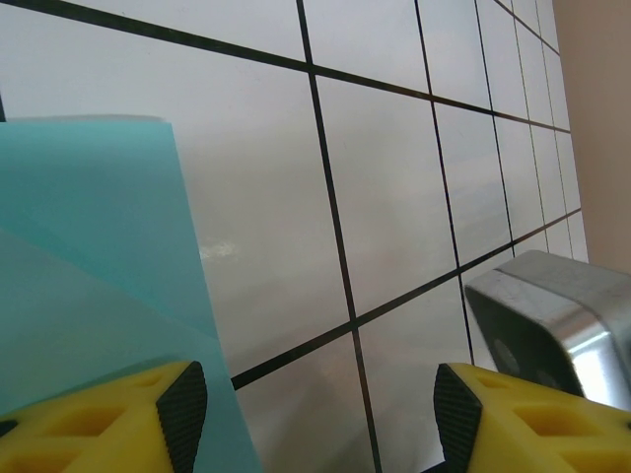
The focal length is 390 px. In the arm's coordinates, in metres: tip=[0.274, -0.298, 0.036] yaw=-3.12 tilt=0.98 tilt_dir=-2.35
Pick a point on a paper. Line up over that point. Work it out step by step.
Paper: at (104, 295)
Going straight down, the gripper lands at: (242, 366)
Error right in the image ≈ -0.041 m
Error up in the image ≈ 0.021 m
Image right, in the arm's axes = (cos(yaw), sin(yaw)) = (cos(-3.12), sin(-3.12)) = (-1.000, -0.022)
Image up, in the arm's axes = (-sin(yaw), cos(yaw)) = (0.022, -1.000)
Move = error right × image right + error up × image up = -0.041 × (-1.000, -0.022) + 0.021 × (0.022, -1.000) = (0.041, -0.020) m
Target = tip + move = (0.274, -0.298) + (0.041, -0.020) = (0.315, -0.318) m
Distance to move = √(0.041² + (-0.020)²) = 0.046 m
Lined up before the move (within 0.02 m)? 0.046 ≥ 0.02, so no
